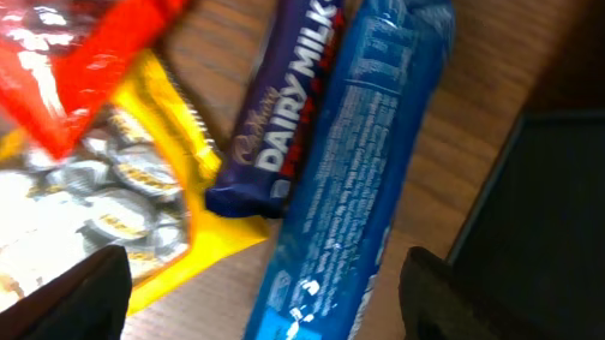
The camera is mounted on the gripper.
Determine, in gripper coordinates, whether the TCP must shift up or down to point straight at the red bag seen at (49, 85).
up
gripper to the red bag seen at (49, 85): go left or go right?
left
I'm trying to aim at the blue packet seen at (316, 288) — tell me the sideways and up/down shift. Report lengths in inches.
right 0.8, down 1.7
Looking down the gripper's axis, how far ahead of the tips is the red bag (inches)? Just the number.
2.4
